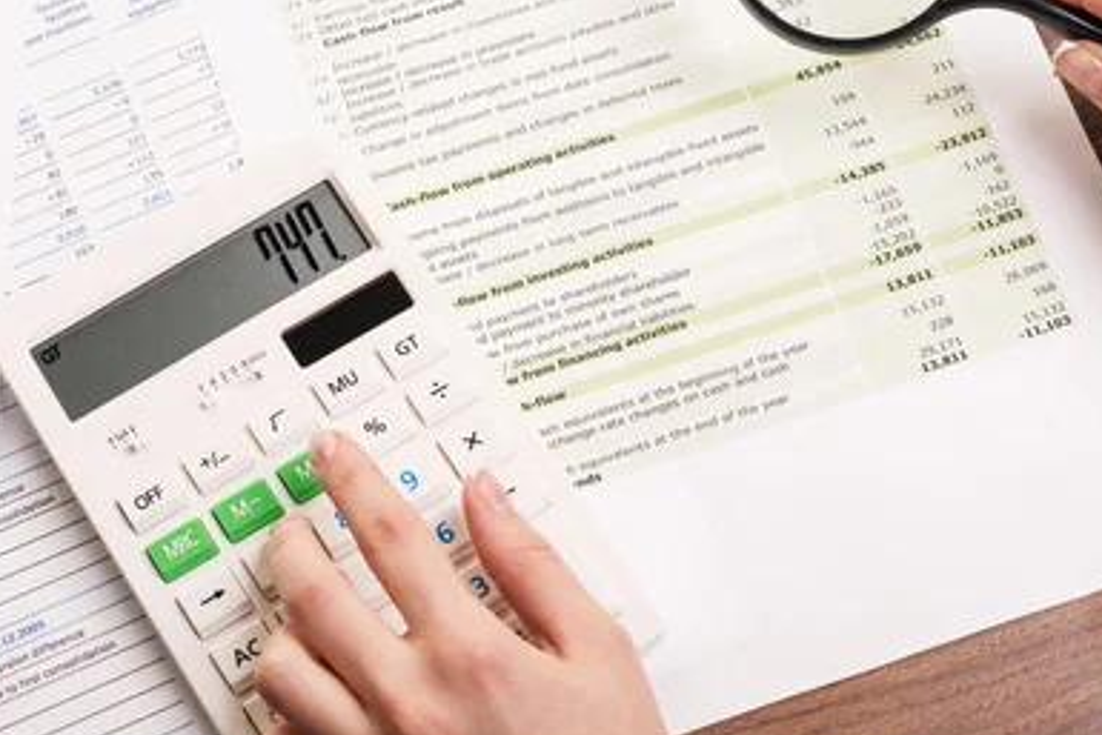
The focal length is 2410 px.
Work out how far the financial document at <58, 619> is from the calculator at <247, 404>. Roughly 8 cm in a straight line.
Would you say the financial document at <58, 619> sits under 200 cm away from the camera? yes
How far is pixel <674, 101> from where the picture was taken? Pixel <674, 101> sits about 68 cm away.
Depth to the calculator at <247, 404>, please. That's 64 cm.
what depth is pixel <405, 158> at Approximately 68 cm.
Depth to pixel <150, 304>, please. The camera is 65 cm from pixel <150, 304>.
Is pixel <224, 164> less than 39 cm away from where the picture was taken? no
